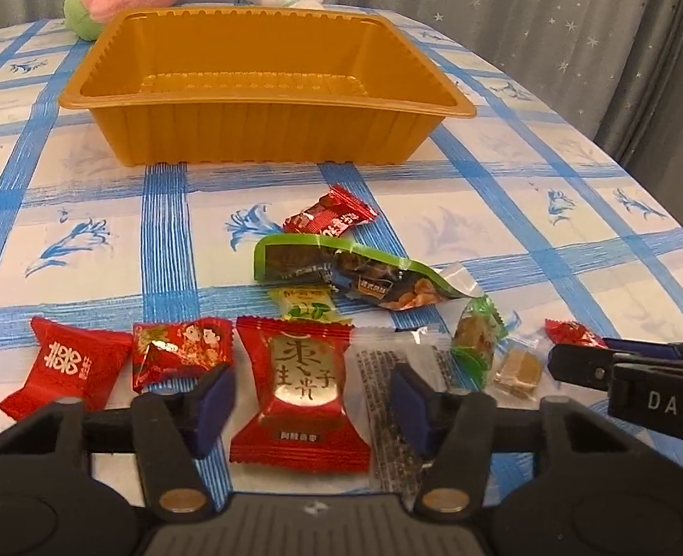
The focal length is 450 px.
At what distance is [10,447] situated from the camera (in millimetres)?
65

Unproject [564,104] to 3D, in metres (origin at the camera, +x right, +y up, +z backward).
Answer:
(0.626, 0.474, -1.073)

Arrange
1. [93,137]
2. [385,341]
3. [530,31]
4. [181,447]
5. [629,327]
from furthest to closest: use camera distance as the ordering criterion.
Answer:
[530,31], [93,137], [629,327], [385,341], [181,447]

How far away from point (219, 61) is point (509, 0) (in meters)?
0.855

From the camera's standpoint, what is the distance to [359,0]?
76.9 centimetres

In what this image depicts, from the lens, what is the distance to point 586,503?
55mm

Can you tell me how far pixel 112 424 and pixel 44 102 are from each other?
14.73 inches

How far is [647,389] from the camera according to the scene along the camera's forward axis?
0.420 feet

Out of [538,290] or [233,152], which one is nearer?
[538,290]

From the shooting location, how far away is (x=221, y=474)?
0.155m

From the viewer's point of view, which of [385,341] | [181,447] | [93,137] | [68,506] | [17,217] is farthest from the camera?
[93,137]

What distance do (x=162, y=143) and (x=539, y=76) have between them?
3.657ft

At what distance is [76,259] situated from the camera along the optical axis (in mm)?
214

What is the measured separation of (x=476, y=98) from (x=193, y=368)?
0.430 metres

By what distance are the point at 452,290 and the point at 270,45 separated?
0.316 metres

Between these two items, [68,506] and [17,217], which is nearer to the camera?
[68,506]

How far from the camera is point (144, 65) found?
1.189 ft

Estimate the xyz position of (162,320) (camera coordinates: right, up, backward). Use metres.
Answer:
(-0.084, -0.020, -0.200)

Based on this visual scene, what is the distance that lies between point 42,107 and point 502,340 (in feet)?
1.338

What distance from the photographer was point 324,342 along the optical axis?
0.591ft

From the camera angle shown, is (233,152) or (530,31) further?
(530,31)

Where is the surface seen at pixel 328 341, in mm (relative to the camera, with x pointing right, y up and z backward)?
(-5, -26, -183)

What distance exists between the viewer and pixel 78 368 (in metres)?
0.146
